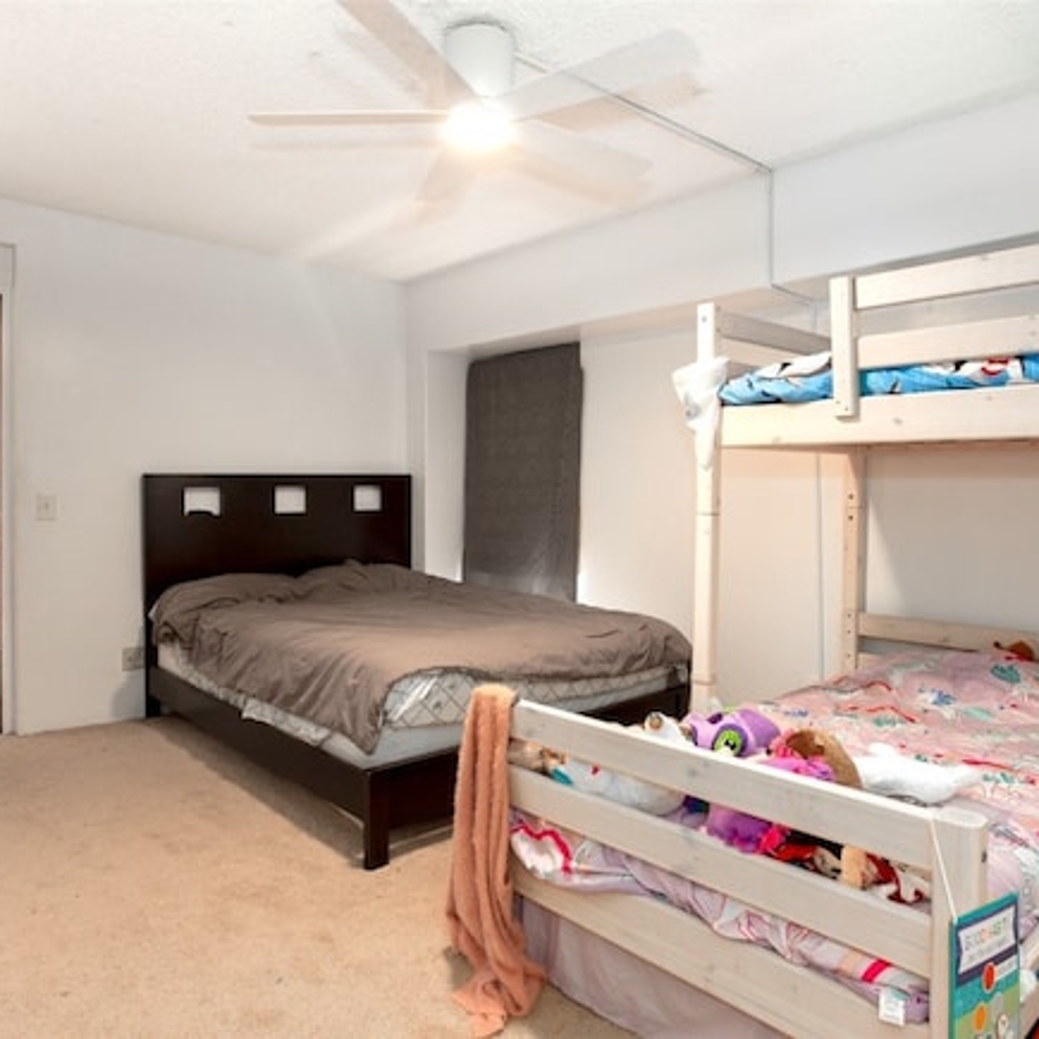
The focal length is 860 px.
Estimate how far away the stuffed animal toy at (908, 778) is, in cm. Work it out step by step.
Edges: (851, 755), (973, 786)
True span ≈ 24.9 cm
Apparent span = √((973 − 851)² + (786 − 755)²) = 126 px
Depth = focal length × true span ÷ apparent span = 860 × 24.9 ÷ 126 = 170.0 cm
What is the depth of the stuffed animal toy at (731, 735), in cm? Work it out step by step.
Edges: (689, 738), (779, 727)
True span ≈ 19.8 cm
Apparent span = √((779 − 689)² + (738 − 727)²) = 91 px
Depth = focal length × true span ÷ apparent span = 860 × 19.8 ÷ 91 = 187.1 cm
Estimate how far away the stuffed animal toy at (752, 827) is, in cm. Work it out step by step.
Edges: (792, 754), (738, 849)
True span ≈ 20.1 cm
Apparent span = √((792 − 738)² + (849 − 754)²) = 109 px
Depth = focal length × true span ÷ apparent span = 860 × 20.1 ÷ 109 = 158.6 cm
